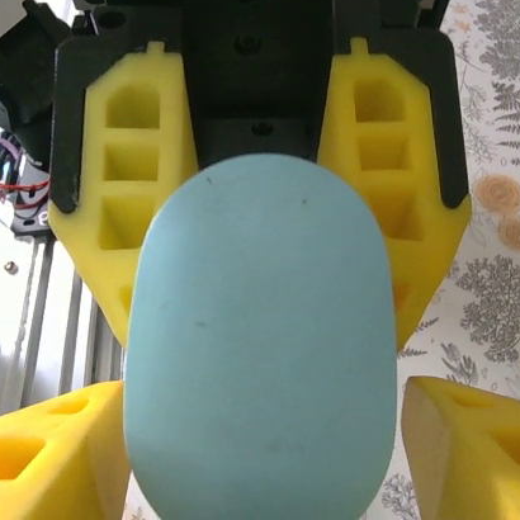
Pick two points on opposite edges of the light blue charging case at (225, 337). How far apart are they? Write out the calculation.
Actual size ~ 3.9 cm
Edge pixels: (128, 337), (395, 337)
Apparent size = 395 - 128 = 267 px
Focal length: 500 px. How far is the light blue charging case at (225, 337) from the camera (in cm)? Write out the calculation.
Distance = focal length * actual size / apparent size = 500 * 3.9 / 267 = 7.3 cm
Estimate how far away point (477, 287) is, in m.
0.376
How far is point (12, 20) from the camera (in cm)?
35.3
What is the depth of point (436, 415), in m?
0.077
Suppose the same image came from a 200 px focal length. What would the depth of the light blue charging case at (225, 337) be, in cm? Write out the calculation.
Distance = focal length * actual size / apparent size = 200 * 3.9 / 267 = 2.9 cm
